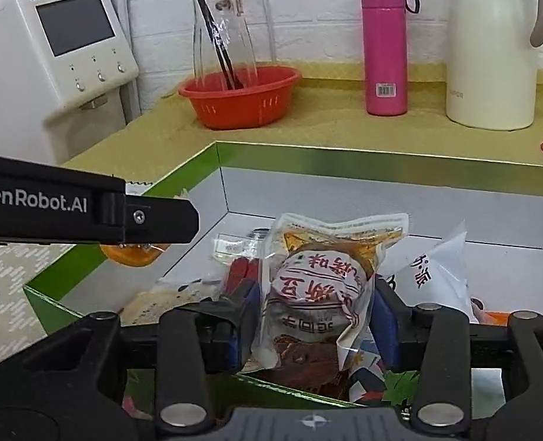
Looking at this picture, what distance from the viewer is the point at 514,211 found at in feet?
0.918

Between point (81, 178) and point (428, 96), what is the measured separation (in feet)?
2.044

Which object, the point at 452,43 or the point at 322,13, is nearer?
the point at 452,43

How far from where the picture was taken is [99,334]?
0.083 m

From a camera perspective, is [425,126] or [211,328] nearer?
[211,328]

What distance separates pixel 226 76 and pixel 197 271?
38.3 cm

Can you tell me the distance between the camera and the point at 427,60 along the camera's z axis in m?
0.623

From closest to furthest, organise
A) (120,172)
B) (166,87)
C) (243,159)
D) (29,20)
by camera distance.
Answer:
(243,159) → (120,172) → (29,20) → (166,87)

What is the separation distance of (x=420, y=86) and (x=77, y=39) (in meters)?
0.580

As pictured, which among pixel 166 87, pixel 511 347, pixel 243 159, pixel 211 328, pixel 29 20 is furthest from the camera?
pixel 166 87

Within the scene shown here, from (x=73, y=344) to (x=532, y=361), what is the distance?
0.291ft

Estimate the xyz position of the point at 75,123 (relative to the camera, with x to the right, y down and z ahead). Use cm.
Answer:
(-35.2, -16.4, 71.5)

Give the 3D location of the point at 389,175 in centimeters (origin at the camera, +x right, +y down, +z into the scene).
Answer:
(8.6, -3.2, 31.0)

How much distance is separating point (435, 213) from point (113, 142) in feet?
1.655

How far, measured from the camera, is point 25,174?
89mm

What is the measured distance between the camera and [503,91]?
0.496 metres

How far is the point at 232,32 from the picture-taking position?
59.5 cm

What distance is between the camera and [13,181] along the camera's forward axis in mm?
87

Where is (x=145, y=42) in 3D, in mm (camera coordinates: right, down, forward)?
(-253, -339, 782)

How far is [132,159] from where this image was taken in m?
0.560

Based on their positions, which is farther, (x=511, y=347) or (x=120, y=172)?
(x=120, y=172)

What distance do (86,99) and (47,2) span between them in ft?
0.610

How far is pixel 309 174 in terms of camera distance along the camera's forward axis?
0.339 meters
